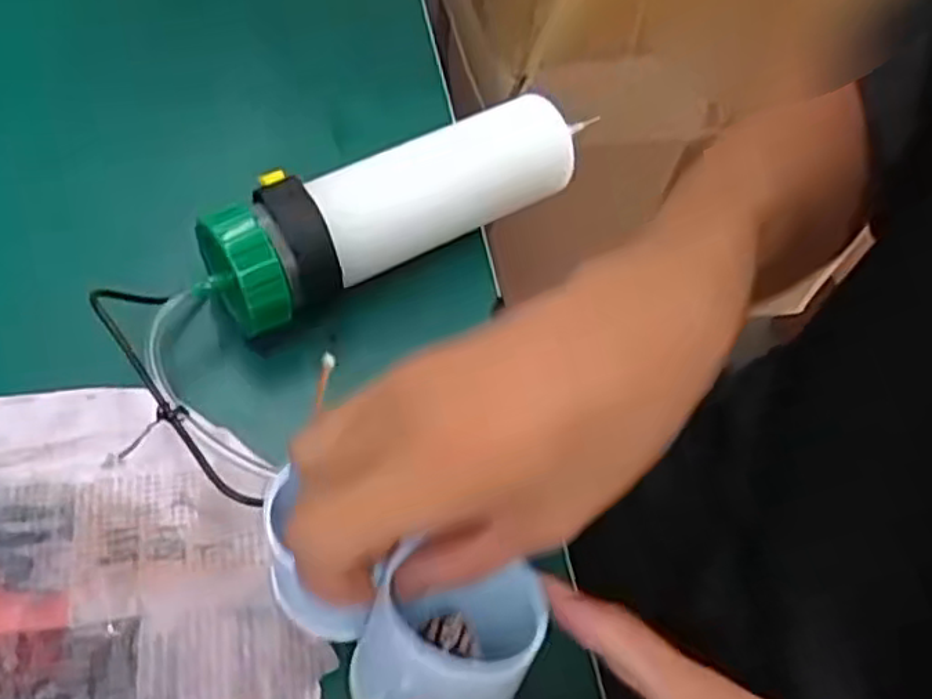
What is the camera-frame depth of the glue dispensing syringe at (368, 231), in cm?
39.5
